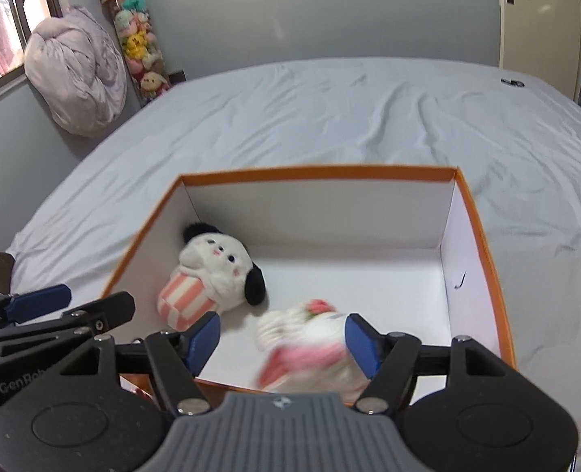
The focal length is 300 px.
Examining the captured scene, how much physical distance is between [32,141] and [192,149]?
1.271 m

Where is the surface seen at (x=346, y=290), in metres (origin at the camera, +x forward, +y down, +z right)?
(0.304, 0.055, 0.057)

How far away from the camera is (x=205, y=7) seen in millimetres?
1536

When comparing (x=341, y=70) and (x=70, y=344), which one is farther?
(x=341, y=70)

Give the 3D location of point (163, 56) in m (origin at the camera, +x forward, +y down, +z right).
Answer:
(1.817, -1.340, -0.926)

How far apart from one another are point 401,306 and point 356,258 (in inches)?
2.96

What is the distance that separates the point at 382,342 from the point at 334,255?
0.242 metres

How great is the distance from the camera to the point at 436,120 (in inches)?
21.58

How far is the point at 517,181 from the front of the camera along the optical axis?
0.383 m

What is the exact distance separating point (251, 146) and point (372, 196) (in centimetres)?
35.6

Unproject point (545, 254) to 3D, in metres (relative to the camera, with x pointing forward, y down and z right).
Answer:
(0.282, 0.019, 0.322)

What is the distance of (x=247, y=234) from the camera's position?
34.2cm

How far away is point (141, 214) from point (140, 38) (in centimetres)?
186.7

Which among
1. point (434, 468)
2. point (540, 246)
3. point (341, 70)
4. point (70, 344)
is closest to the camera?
point (434, 468)

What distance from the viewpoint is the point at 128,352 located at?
0.259 feet

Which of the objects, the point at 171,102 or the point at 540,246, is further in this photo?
the point at 171,102

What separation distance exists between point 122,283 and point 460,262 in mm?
304

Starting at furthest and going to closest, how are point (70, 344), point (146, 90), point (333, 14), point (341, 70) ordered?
point (146, 90)
point (333, 14)
point (341, 70)
point (70, 344)

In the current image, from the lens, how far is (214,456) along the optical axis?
0.133 feet

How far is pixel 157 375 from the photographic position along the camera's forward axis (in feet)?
0.217

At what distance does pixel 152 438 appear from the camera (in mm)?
43

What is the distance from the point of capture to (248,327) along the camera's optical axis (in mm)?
290

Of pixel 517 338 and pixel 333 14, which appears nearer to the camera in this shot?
pixel 517 338
